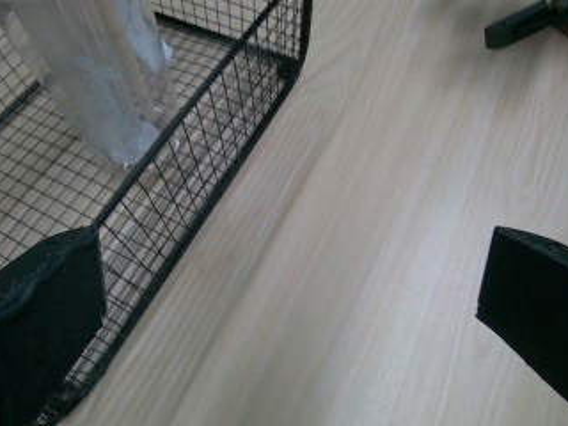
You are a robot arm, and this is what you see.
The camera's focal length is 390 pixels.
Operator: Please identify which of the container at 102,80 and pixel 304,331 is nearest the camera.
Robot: The container at 102,80.
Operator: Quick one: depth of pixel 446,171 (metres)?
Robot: 0.306 metres.
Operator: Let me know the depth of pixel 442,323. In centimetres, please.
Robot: 25.3 centimetres.
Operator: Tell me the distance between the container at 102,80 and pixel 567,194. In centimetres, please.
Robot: 32.9 centimetres.
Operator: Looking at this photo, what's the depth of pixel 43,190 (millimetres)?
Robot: 287 millimetres.
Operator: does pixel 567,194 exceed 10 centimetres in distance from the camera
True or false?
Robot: True.
